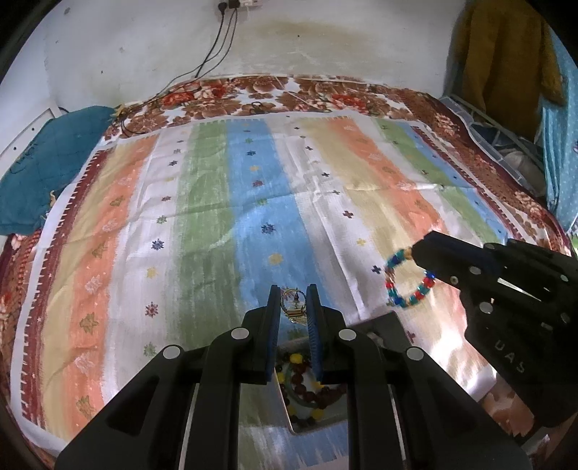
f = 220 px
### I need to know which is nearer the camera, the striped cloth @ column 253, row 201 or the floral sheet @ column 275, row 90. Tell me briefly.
That would be the striped cloth.

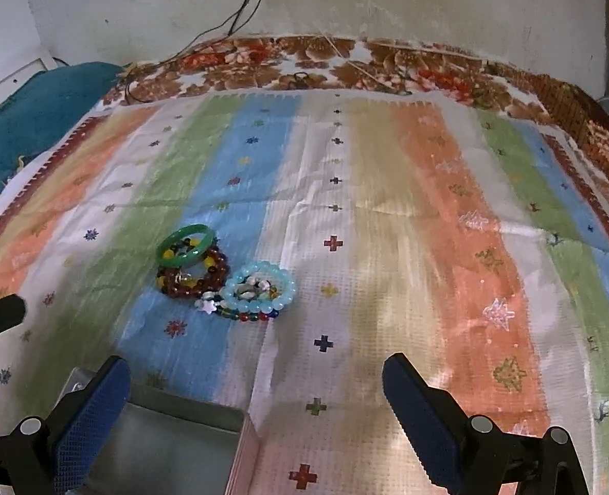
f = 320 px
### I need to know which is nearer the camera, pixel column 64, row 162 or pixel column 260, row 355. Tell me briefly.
That would be pixel column 260, row 355.

